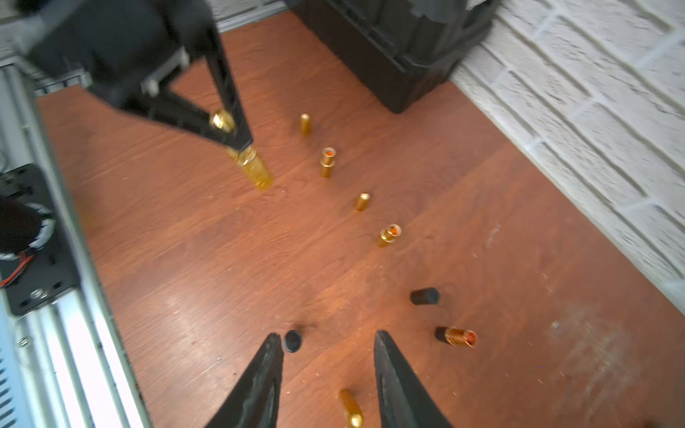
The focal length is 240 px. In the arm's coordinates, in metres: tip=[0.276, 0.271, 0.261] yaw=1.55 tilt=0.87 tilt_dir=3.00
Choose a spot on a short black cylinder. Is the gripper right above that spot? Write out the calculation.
Short black cylinder: pixel (426, 296)
Spot straight below the gripper: (306, 327)
Gap right in the image ≈ 0.151 m
Gap up in the image ≈ 0.036 m
Image right, in the arm's axes = (cos(yaw), sin(yaw)) = (cos(1.55), sin(1.55)) = (0.021, 1.000)
Image up, in the arm's axes = (-sin(yaw), cos(yaw)) = (-1.000, 0.021)
Move = gap right × image right + gap up × image up = 0.151 × (0.021, 1.000) + 0.036 × (-1.000, 0.021) = (-0.033, 0.152) m
New position = tip + move = (0.276, 0.271) + (-0.033, 0.152) = (0.243, 0.423) m
Length of the move = √((-0.033)² + 0.152²) = 0.156 m
Lined up (within 0.02 m)? 0.156 ≥ 0.02, so no
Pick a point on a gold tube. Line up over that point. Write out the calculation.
Gold tube: pixel (353, 411)
Spot straight below the gripper: (306, 327)
Gap right in the image ≈ 0.050 m
Gap up in the image ≈ -0.072 m
Image right, in the arm's axes = (cos(yaw), sin(yaw)) = (cos(1.55), sin(1.55)) = (0.021, 1.000)
Image up, in the arm's axes = (-sin(yaw), cos(yaw)) = (-1.000, 0.021)
Move = gap right × image right + gap up × image up = 0.050 × (0.021, 1.000) + (-0.072) × (-1.000, 0.021) = (0.073, 0.048) m
New position = tip + move = (0.276, 0.271) + (0.073, 0.048) = (0.349, 0.319) m
Length of the move = √(0.073² + 0.048²) = 0.087 m
Lined up already (within 0.02 m)? 0.087 ≥ 0.02, so no
